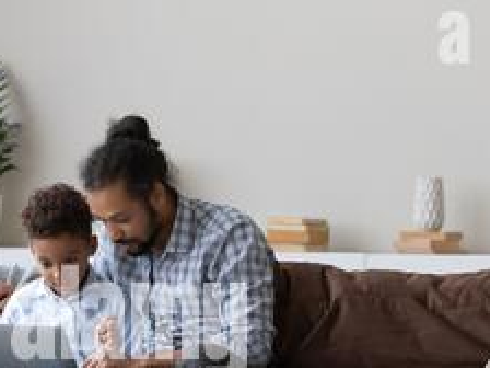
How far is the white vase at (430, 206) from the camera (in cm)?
505.5
